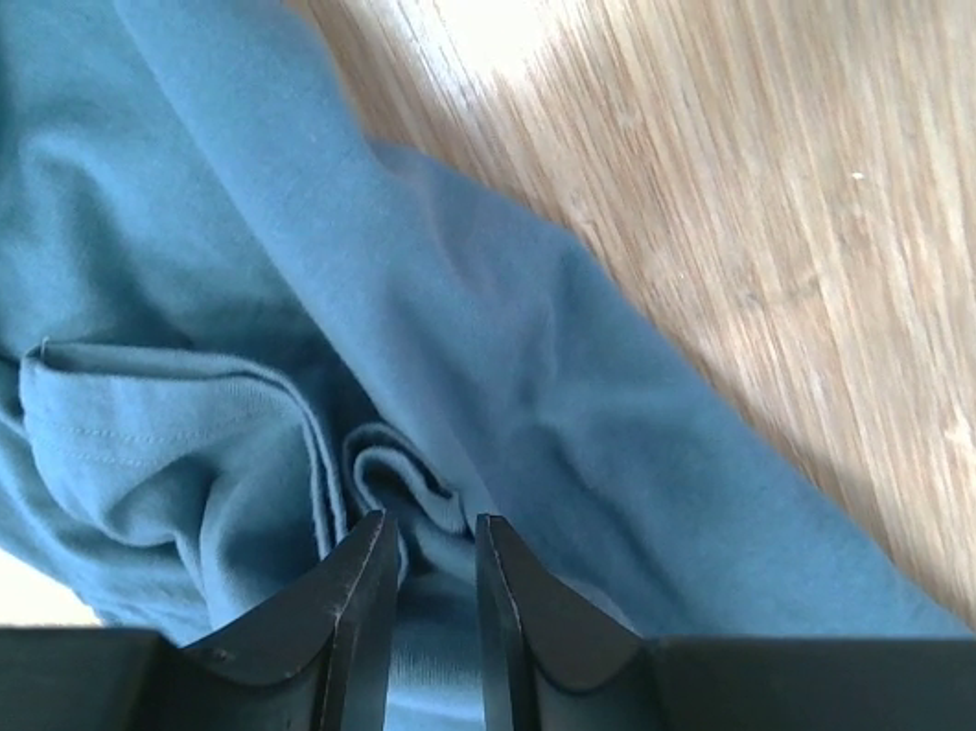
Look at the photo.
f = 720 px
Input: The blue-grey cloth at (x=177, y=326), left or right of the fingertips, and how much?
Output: left by 2.5 inches
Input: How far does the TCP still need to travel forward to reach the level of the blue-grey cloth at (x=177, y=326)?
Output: 2.1 inches
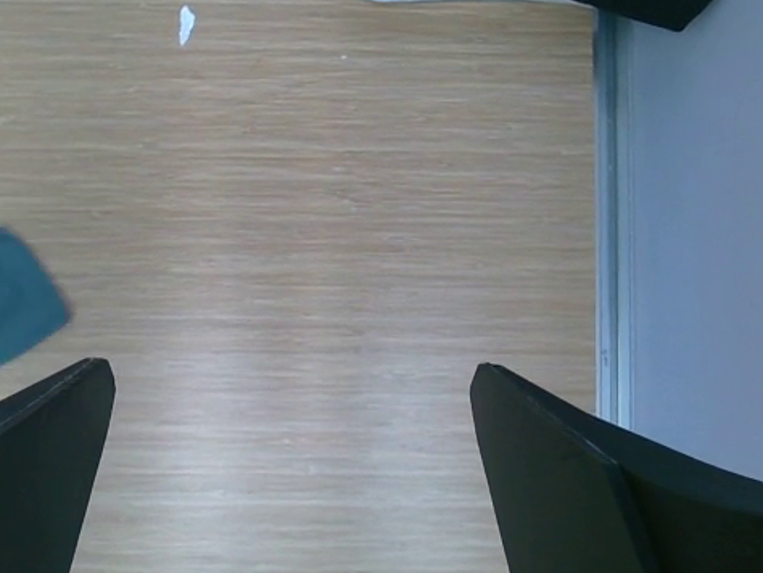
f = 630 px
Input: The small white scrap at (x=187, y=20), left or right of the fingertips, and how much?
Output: left by 3.1 inches
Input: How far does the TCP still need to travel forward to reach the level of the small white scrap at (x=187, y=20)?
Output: 14.4 inches
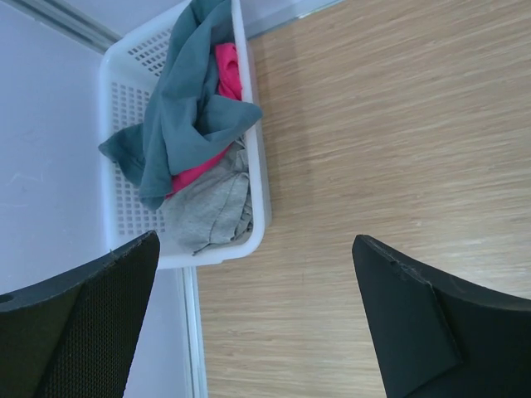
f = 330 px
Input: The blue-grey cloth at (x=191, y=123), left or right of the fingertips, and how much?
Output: left by 3.0 inches
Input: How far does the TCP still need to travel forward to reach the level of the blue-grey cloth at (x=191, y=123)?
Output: 8.3 inches
